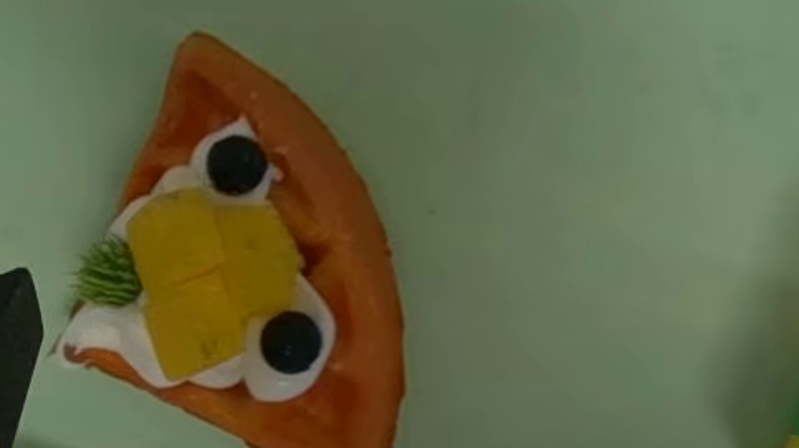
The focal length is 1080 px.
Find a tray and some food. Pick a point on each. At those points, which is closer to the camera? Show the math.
Tray: pixel (736, 22), depth ≈ 24.9 cm
Food: pixel (237, 314), depth ≈ 22.2 cm
Compare the depths: 22.2 < 24.9
Answer: food
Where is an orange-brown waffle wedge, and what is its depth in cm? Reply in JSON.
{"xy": [325, 430], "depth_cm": 24.1}
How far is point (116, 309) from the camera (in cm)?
23.6
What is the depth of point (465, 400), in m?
0.271
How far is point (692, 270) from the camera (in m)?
0.258
